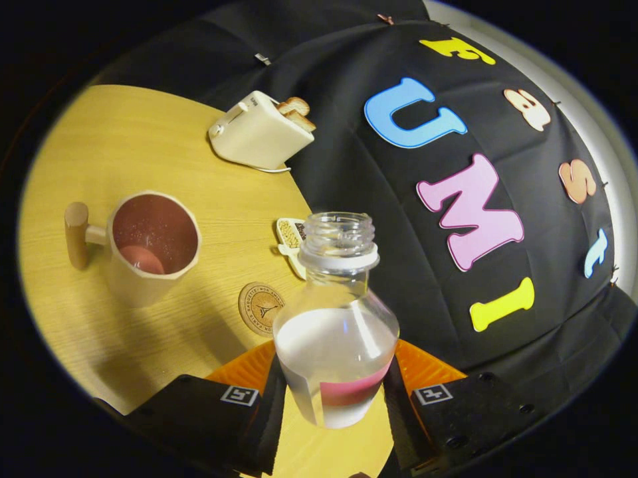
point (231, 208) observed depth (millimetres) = 375
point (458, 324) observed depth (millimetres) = 604
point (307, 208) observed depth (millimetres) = 656
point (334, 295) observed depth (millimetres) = 87
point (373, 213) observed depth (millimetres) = 654
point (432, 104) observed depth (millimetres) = 523
